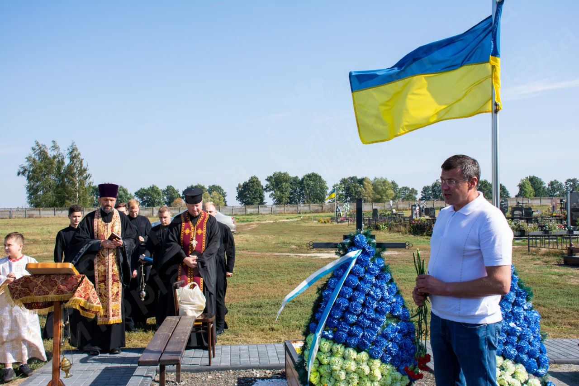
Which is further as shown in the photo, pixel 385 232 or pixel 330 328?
pixel 385 232

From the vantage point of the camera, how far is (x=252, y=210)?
70812 millimetres

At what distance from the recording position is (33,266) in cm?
389

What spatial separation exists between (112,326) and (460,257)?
194 inches

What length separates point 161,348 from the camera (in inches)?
173

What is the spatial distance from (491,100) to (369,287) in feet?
7.89

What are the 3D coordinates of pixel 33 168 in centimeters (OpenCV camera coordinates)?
(-3294, -320, 5962)

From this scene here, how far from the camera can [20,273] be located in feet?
17.4

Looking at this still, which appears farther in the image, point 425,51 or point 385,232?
point 385,232

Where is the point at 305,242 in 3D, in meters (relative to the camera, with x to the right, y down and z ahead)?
(0.76, 2.41, 22.69)

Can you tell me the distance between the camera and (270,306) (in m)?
8.80

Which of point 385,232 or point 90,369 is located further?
point 385,232

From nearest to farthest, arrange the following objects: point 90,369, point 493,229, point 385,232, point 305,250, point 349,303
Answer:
point 493,229
point 349,303
point 90,369
point 305,250
point 385,232

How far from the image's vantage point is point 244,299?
9.48 m

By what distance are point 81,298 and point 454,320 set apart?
10.9ft

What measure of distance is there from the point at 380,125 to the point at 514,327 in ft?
7.99

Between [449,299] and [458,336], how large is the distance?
225 mm

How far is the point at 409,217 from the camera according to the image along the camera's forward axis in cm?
3059

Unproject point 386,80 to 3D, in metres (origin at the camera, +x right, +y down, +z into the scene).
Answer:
(1.06, -1.23, 5.09)

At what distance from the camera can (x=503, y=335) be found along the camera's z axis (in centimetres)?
371

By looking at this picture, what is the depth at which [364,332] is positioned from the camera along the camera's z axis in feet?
12.1

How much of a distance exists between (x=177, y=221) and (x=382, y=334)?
3.76 m

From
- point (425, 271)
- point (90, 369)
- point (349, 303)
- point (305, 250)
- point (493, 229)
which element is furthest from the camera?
point (305, 250)
